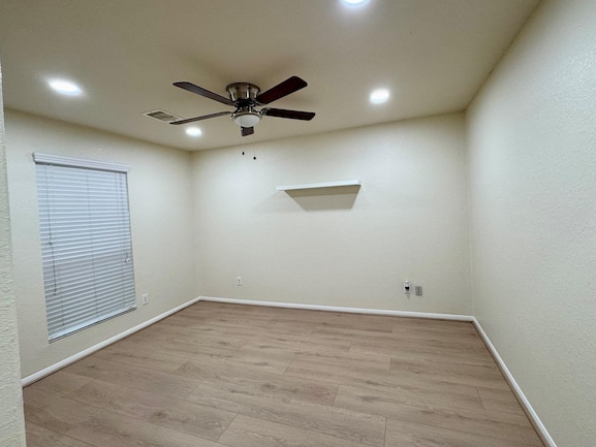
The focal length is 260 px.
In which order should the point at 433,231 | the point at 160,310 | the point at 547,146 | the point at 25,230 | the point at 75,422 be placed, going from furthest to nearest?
the point at 160,310 → the point at 433,231 → the point at 25,230 → the point at 75,422 → the point at 547,146

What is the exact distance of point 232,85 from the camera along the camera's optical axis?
199 cm

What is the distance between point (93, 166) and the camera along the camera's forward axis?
2.96 metres

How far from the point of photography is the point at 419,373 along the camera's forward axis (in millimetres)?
2149

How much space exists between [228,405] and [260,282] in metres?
2.04

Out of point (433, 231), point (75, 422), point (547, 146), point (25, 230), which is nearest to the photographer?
point (547, 146)

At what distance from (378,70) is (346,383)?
95.5 inches

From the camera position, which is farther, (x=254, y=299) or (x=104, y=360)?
(x=254, y=299)

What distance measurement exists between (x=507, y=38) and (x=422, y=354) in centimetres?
253

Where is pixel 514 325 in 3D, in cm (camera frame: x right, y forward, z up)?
(155, 181, -73)

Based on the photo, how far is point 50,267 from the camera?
2630 millimetres

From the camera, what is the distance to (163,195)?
383 cm

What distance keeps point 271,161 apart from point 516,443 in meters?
3.54

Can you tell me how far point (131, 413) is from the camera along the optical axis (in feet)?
6.44

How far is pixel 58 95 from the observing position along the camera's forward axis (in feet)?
7.11

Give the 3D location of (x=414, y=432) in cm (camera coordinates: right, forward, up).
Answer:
(72, 161, -128)

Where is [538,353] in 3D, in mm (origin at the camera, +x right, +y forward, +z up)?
(1424, 1493, -766)

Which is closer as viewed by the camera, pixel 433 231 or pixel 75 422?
pixel 75 422

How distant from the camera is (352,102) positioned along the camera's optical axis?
2472mm

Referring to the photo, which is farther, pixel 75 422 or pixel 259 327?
pixel 259 327

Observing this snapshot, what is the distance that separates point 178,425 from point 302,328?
155 centimetres

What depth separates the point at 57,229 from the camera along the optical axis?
8.80ft

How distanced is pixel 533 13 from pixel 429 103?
124 cm
